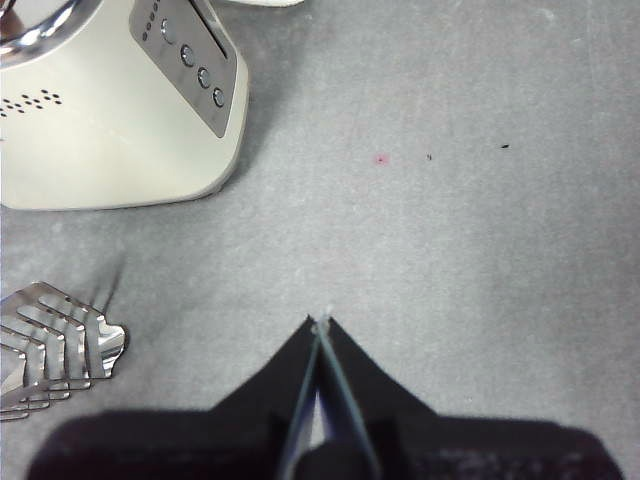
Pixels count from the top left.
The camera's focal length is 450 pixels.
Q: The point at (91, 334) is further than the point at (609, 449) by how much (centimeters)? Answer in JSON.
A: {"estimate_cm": 11.6}
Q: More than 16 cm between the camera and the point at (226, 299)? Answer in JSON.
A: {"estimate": true}
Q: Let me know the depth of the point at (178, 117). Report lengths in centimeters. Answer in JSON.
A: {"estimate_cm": 29.6}
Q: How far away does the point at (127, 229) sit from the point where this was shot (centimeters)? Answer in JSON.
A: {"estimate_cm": 39.1}
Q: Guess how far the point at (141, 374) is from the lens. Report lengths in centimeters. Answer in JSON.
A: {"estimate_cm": 33.6}
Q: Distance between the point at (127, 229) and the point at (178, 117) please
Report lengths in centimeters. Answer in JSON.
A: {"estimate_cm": 14.1}
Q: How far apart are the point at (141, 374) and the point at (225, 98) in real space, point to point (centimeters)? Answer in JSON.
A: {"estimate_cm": 21.6}
